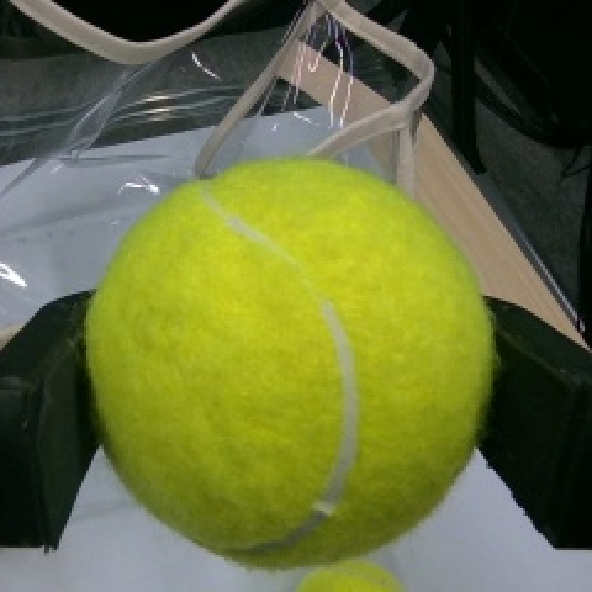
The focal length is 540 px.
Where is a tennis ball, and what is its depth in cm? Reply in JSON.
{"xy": [289, 351], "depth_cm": 6.7}
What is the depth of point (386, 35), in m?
0.321
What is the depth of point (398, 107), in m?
0.226
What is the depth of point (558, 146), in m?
1.463
